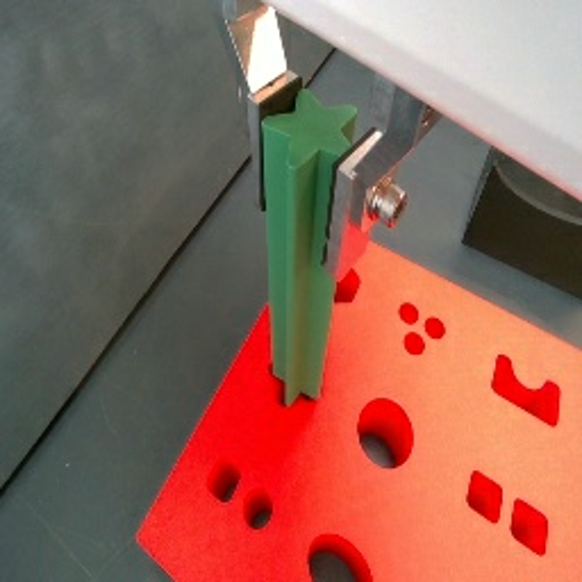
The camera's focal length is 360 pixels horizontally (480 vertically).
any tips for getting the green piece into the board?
keep it upright and turn it so its points line up with the hole before pushing it down gently.
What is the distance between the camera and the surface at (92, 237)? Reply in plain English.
31.2 centimeters from the camera.
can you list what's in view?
there's a metal gripper holding a green star-shaped peg, a red board with various cutouts, a dark block off to the side, part of a white surface up top, and a dark grey surface underneath.
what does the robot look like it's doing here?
it seems to be fitting a green star-shaped peg into a matching hole in a red board, or pulling it out.
